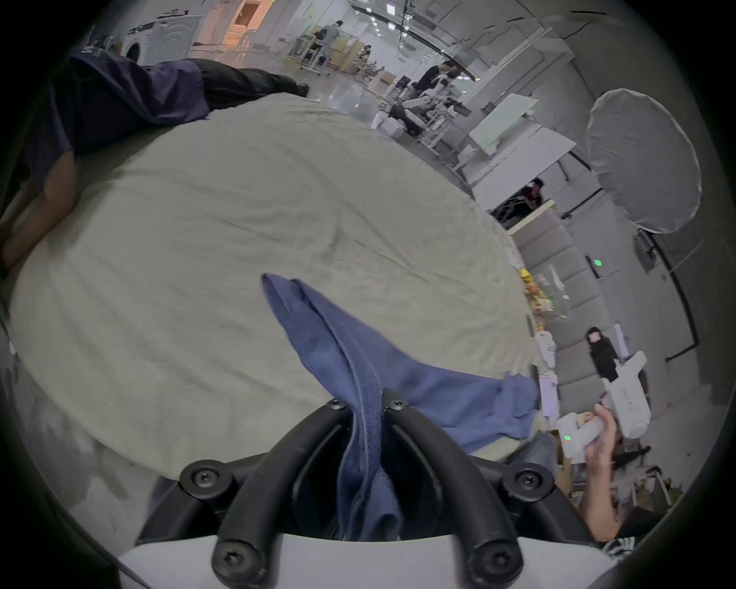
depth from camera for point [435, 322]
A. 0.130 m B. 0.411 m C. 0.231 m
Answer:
B
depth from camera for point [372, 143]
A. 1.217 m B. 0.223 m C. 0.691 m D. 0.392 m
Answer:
C
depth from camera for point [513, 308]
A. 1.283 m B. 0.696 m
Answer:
B
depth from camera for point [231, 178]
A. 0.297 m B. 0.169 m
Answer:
A
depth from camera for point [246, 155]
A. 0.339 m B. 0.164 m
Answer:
A
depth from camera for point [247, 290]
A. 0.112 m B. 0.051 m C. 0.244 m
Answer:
C
